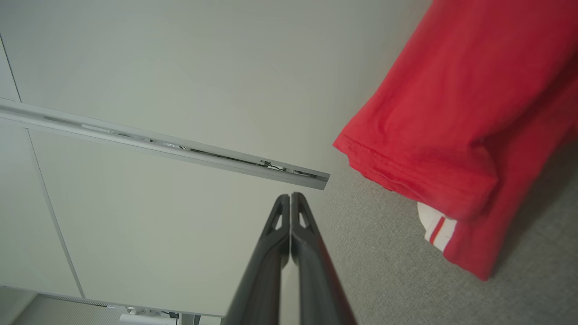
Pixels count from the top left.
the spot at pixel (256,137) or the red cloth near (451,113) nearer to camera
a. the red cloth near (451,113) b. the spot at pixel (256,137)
a. the red cloth near (451,113)
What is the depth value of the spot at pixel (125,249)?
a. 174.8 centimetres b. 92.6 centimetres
b. 92.6 centimetres
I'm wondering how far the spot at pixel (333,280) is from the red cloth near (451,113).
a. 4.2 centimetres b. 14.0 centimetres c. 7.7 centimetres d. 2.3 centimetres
b. 14.0 centimetres
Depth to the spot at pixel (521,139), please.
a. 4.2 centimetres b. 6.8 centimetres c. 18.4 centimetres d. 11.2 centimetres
d. 11.2 centimetres
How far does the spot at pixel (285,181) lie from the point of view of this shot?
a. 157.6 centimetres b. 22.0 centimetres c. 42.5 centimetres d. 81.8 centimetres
d. 81.8 centimetres
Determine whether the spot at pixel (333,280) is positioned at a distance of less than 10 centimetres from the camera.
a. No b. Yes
b. Yes
